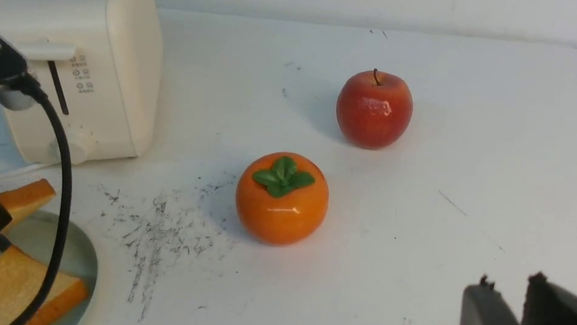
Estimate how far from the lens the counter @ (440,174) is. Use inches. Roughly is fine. 23 inches
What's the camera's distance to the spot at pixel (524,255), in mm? 485 millimeters
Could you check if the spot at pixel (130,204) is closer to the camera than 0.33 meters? No
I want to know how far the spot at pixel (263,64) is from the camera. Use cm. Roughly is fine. 75 centimeters
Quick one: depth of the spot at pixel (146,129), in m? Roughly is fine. 0.56 meters
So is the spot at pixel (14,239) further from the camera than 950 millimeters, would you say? No
